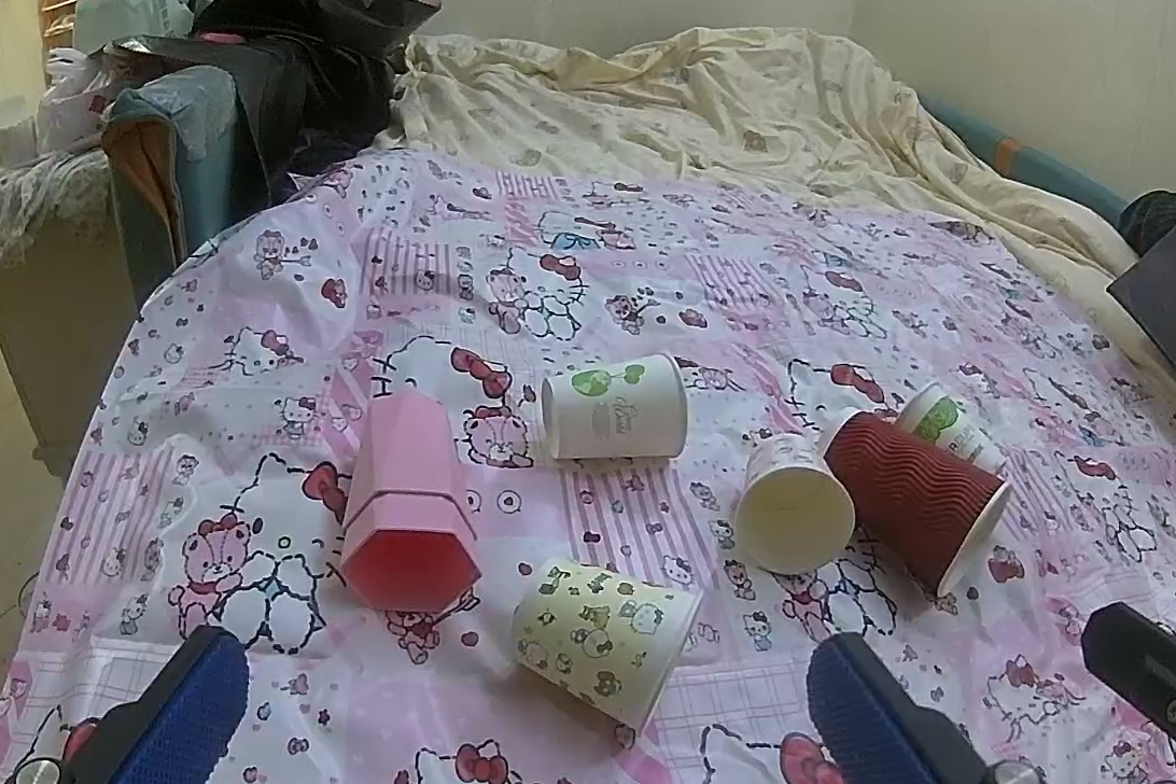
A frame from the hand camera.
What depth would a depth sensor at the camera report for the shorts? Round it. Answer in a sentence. I'd need a view that shows the shorts, and this one doesn't.
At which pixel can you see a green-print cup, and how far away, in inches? (947,423), 16 inches
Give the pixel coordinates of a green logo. (591,383)
